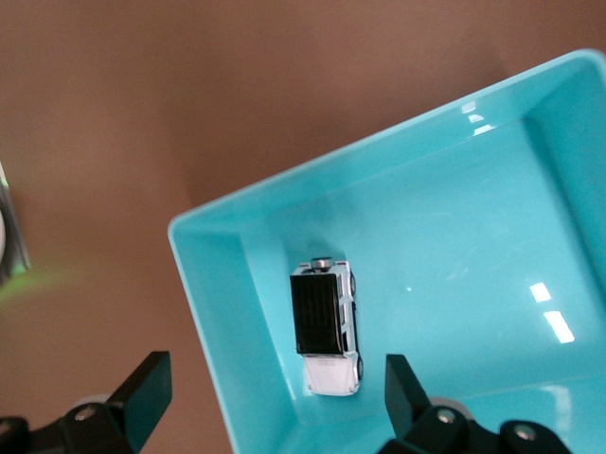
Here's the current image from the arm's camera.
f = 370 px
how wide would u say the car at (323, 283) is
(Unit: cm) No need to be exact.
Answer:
I'd say 6 cm.
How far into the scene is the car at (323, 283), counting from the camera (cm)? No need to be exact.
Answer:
32 cm.
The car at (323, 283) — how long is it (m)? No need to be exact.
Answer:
Looks like 0.13 m.
